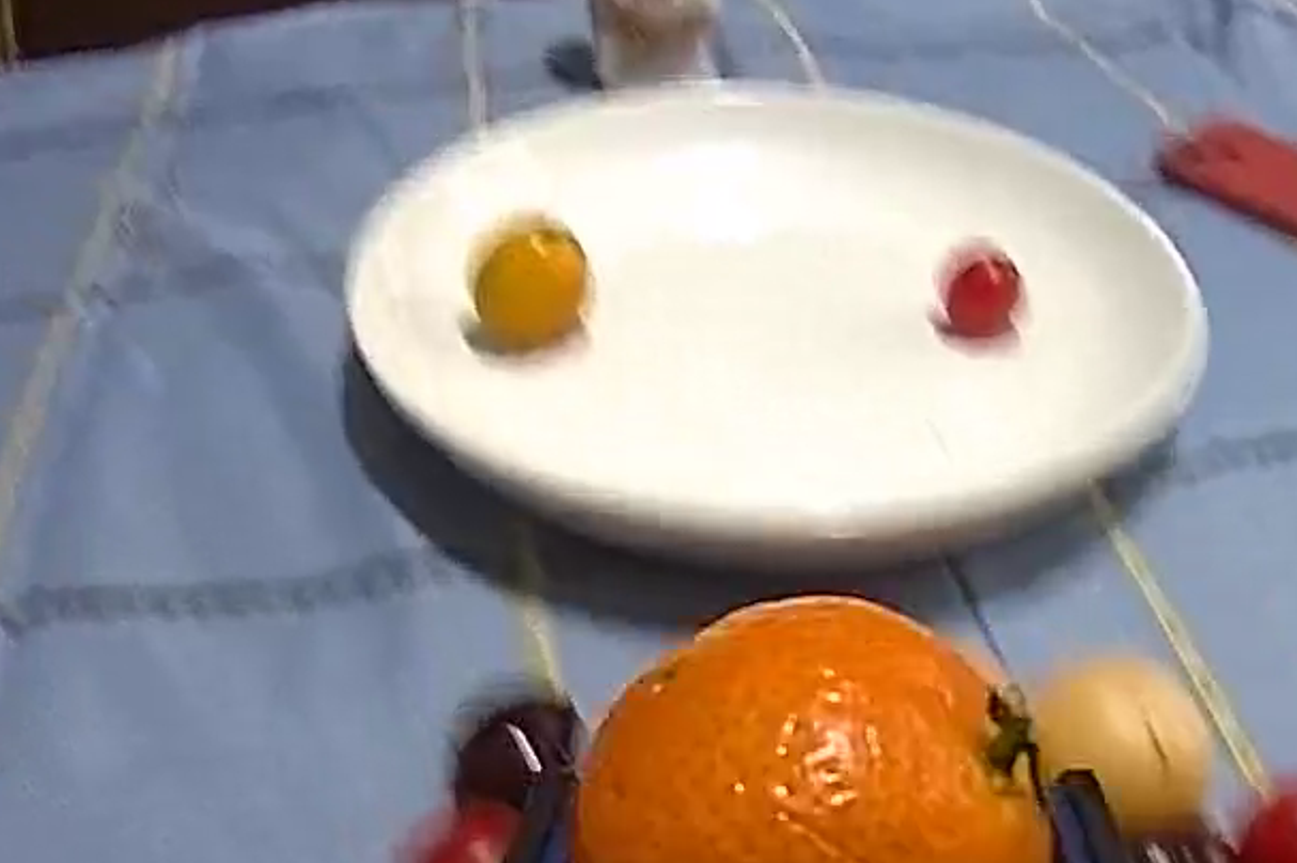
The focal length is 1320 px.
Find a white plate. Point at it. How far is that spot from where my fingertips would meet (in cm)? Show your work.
Where the fingertips would meet: at (809, 827), depth ≈ 13.1 cm
White plate: at (766, 394), depth ≈ 38.8 cm
Forward = object depth - fingertip depth = 38.8 - 13.1 = 25.7 cm
Right of the fingertips ≈ -1.3 cm
Down from the fingertips ≈ -6.2 cm
Straight-line distance = √(forward² + right² + down²) = √(25.7² + (-1.3)² + (-6.2)²) = 26.5 cm
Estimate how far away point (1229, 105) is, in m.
0.599
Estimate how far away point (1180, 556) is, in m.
0.348
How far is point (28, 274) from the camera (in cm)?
43.3
